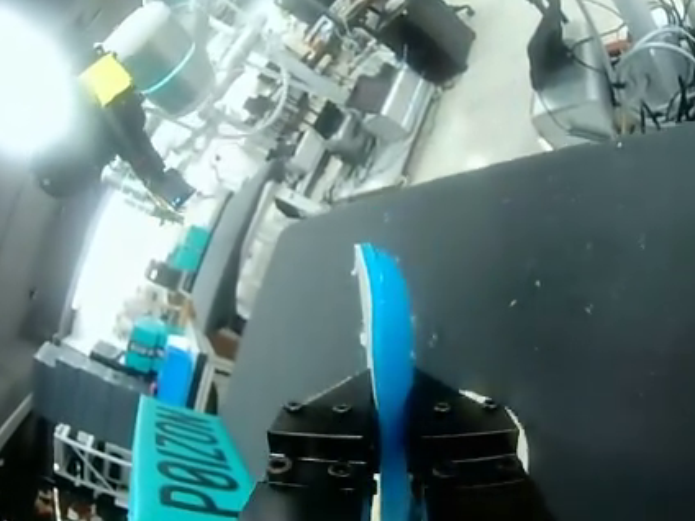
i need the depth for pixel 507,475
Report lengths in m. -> 0.063 metres.
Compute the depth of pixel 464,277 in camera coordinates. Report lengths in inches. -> Looks like 8.9 inches.
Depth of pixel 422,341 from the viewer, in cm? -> Approximately 23.6 centimetres.
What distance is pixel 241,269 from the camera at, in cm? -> About 119.7 centimetres.
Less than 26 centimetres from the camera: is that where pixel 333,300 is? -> no
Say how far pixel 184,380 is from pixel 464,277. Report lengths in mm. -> Roughly 1325 millimetres in a straight line.
